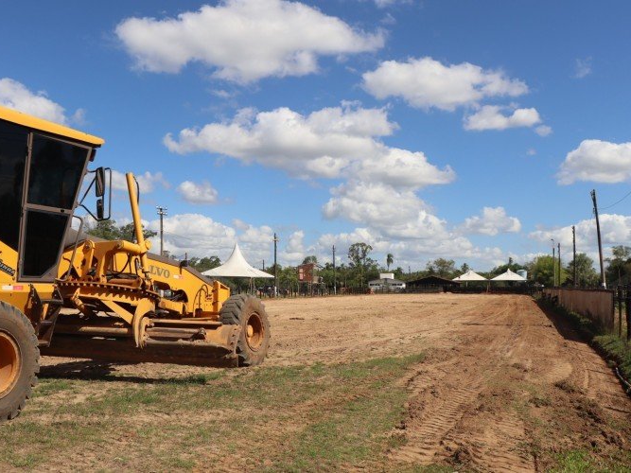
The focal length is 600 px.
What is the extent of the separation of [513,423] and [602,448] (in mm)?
1091

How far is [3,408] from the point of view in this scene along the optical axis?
6163mm

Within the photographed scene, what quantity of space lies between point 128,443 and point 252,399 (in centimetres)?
239

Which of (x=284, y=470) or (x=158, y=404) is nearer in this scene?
(x=284, y=470)

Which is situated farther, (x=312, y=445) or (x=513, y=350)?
(x=513, y=350)

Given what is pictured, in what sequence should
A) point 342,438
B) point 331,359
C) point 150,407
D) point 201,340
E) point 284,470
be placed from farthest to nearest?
point 331,359 > point 201,340 > point 150,407 > point 342,438 > point 284,470

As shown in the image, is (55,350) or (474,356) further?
(474,356)

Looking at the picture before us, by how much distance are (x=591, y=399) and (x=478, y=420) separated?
265cm

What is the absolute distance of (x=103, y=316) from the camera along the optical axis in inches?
377

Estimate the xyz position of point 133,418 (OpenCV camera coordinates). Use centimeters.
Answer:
(-200, 200, 664)

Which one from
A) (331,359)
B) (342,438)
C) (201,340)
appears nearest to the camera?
(342,438)

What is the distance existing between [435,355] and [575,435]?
638cm

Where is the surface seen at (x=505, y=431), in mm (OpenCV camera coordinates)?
(2090, 2147, 6649)

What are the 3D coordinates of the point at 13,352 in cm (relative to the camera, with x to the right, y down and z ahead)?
(-321, 123, 641)

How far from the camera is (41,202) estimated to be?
7.40 m

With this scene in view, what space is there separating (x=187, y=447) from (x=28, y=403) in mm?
2716

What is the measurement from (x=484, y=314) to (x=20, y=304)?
87.3 feet

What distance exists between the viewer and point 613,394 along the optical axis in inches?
375

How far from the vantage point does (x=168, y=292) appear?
10591mm

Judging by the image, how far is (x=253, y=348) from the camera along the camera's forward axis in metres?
10.8

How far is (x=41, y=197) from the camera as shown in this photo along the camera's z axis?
7.41m

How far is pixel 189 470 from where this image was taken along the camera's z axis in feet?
16.4

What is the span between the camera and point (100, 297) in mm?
8496
